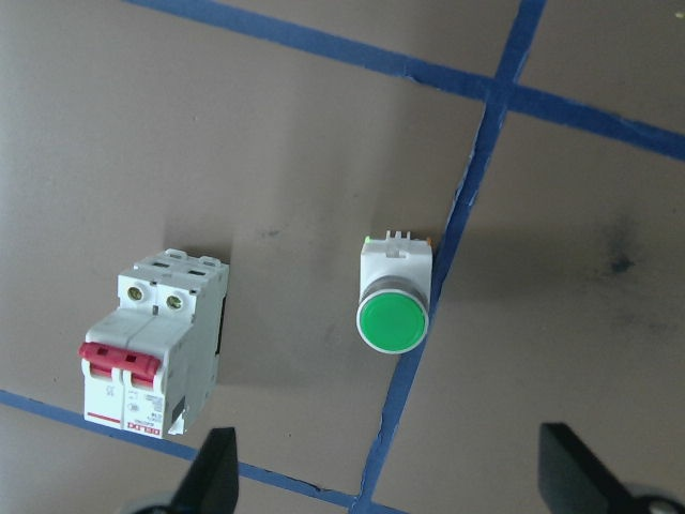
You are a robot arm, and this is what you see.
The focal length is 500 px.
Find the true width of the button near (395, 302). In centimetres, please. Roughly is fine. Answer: 3
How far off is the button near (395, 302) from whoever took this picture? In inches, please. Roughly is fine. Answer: 7
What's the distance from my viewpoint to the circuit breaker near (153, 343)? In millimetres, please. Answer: 199
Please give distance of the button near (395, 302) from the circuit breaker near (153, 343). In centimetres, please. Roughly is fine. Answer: 10
